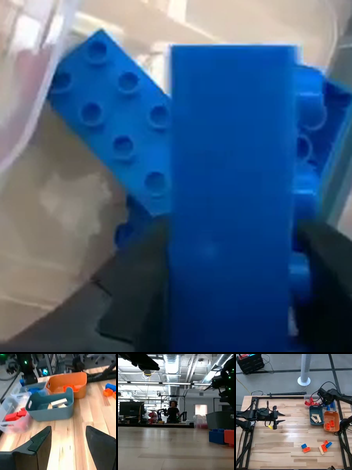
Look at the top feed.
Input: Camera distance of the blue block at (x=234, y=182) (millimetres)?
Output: ~80 mm
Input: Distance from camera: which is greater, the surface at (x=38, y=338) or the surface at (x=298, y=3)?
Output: The surface at (x=298, y=3)
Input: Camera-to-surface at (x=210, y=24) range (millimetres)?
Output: ~220 mm
